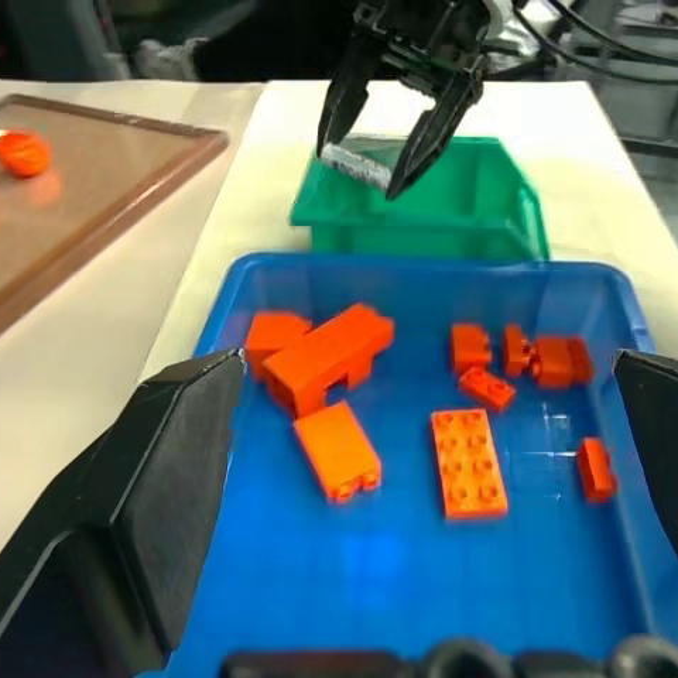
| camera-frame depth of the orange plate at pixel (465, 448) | 28.0 centimeters. |
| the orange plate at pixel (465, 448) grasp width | 2.9 centimeters. |
